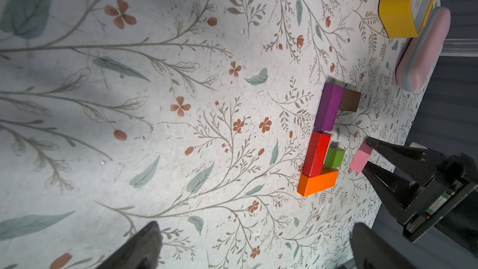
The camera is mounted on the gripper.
Quick sanity check: is the purple bar at <333, 91> closer than 10 centimeters to the end effector tips?
No

Which way is the green cube, left or right of the gripper jaws?
The green cube lies to the gripper's right.

Measure the gap from the fingertips to the pink block at <361, 158>. Give it in cm.
Distance from the claw tips to the pink block at <361, 158> is estimated at 20.3 centimeters.

How far do the arm's fingertips sit from the red bar at <318, 148> in cm?
The red bar at <318, 148> sits 18.7 centimeters from the gripper's fingertips.

Align with the orange bar at <312, 184>: left or right?
To reach the orange bar at <312, 184>, the hand has to go right.

remaining gripper advance to the orange bar at <312, 184> in cm?
The along-axis distance from the fingertips to the orange bar at <312, 184> works out to 14.8 centimeters.

